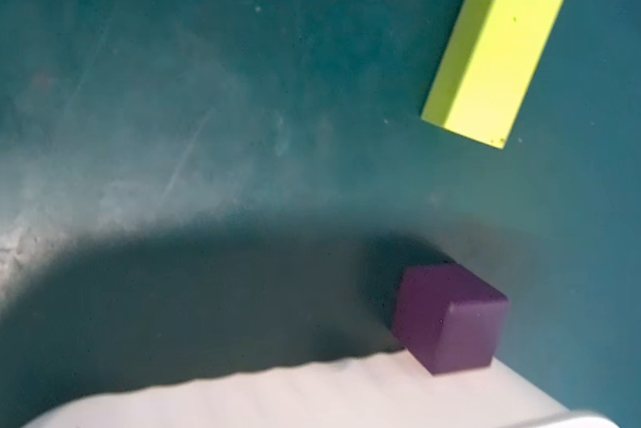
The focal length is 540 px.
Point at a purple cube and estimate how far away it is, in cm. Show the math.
Position in the image: (449, 319)
Endpoints: (430, 373), (463, 267)
Apparent span = √((463 - 430)² + (373 - 267)²) = 111 px
True span ≈ 4.1 cm
Distance from the camera = focal length · true span / apparent span = 540 · 4.1 / 111 = 19.9 cm
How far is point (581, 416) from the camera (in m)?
0.18
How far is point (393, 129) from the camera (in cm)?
19.6
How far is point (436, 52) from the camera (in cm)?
19.3
